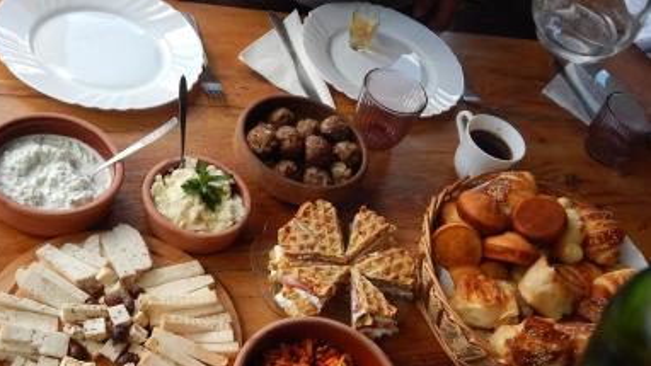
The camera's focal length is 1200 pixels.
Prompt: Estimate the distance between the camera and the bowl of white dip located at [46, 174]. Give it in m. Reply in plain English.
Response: Close to 1.26 m.

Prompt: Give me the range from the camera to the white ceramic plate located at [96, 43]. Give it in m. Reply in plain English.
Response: It's 1.48 m away.

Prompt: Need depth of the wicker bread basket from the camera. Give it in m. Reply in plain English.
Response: It's 1.16 m away.

